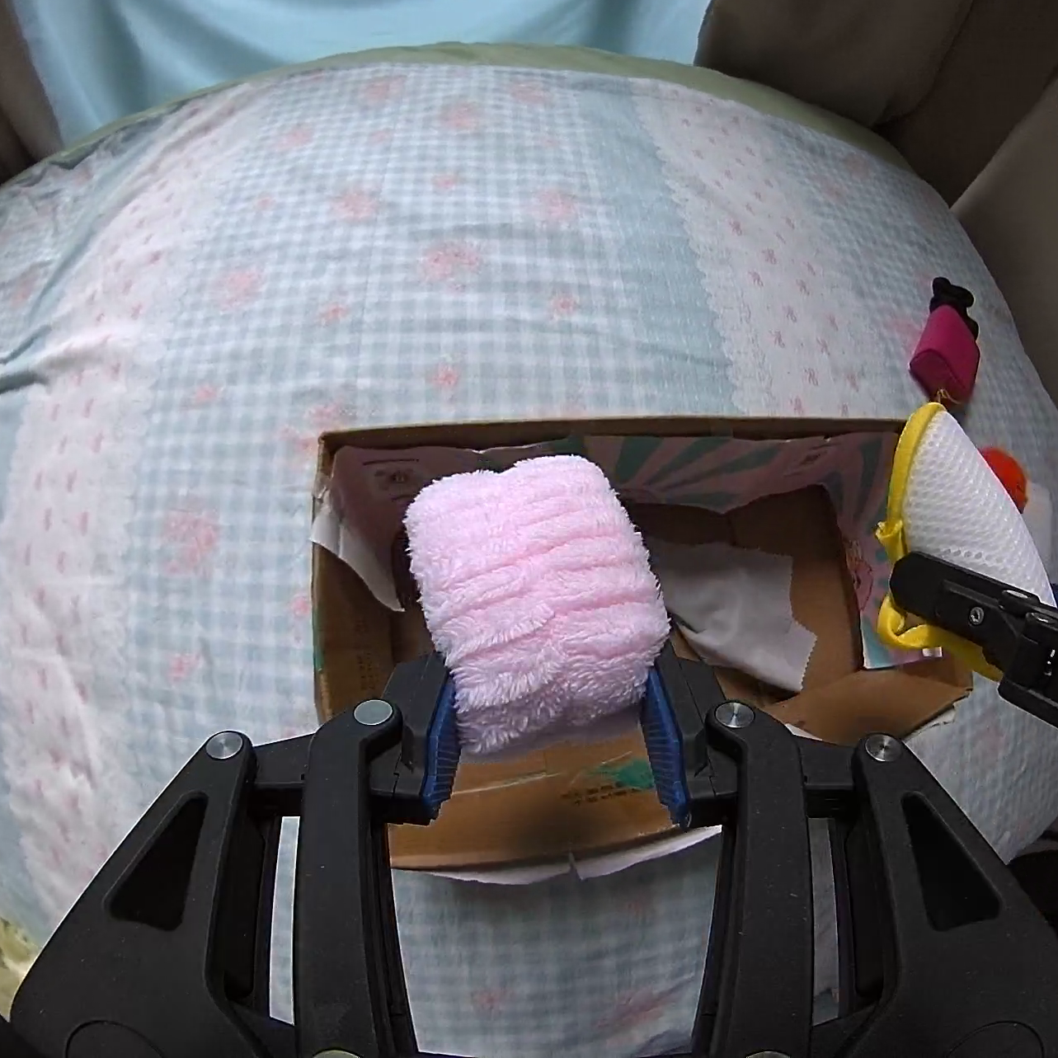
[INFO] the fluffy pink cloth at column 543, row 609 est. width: 2 inches
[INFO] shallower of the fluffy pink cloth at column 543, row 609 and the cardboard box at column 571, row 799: The fluffy pink cloth
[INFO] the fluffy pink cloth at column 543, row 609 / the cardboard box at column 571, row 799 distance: 6 inches
